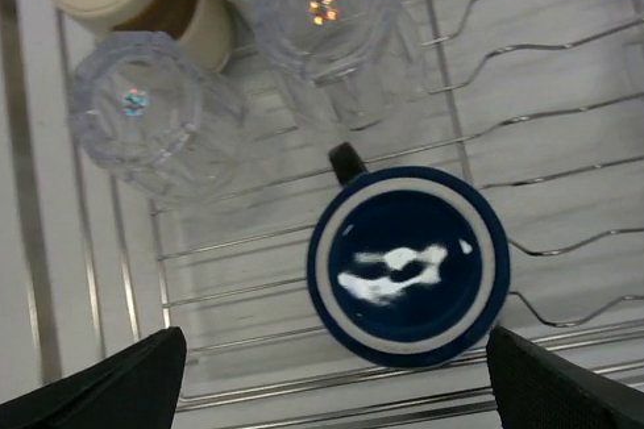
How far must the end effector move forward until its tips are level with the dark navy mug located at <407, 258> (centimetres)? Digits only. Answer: 5.3
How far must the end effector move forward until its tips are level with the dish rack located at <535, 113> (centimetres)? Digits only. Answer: 18.7
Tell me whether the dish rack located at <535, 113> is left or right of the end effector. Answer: right
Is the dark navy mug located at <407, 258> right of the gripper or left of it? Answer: right
